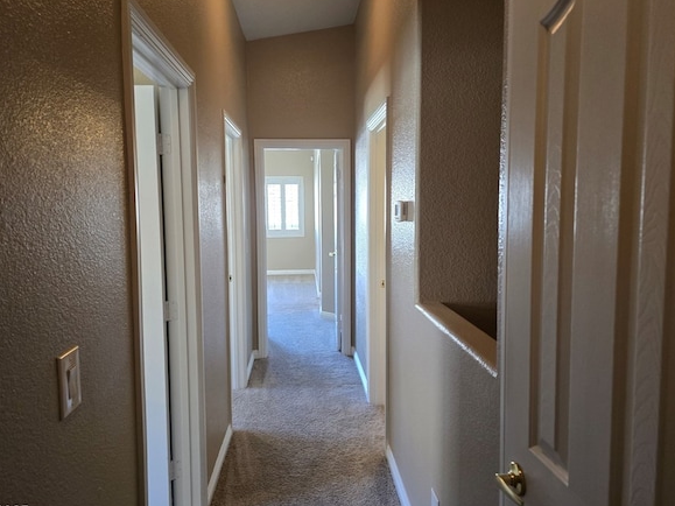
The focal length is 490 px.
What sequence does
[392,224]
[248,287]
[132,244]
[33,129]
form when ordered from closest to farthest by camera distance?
[33,129]
[132,244]
[392,224]
[248,287]

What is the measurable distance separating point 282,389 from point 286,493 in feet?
4.58

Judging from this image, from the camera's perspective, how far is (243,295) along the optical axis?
4.01 m

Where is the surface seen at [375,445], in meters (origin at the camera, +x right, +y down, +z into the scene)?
(0.23, 1.16, 2.97)

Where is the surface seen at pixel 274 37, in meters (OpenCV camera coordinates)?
(-0.54, -1.85, 4.19)

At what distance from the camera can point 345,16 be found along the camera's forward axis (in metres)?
3.96

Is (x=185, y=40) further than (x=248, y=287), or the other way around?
(x=248, y=287)

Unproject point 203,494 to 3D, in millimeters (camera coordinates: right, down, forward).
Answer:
(-619, 1116, 2260)

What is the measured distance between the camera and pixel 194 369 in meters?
2.16

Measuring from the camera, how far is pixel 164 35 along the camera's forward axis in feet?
5.45

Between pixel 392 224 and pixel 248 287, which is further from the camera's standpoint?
pixel 248 287

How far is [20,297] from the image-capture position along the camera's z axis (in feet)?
2.60

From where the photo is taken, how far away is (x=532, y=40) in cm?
88

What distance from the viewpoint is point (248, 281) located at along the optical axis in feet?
14.0

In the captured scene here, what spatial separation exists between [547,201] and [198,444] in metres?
1.93

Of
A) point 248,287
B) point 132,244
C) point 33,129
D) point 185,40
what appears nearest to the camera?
point 33,129

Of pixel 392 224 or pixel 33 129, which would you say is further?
pixel 392 224

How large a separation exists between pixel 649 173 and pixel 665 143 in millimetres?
37

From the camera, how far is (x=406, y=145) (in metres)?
2.26

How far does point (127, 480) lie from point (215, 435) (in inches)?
54.3

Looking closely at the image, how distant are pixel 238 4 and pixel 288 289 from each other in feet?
18.0

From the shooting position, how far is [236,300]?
3951 millimetres

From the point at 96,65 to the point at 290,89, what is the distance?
3.32 m
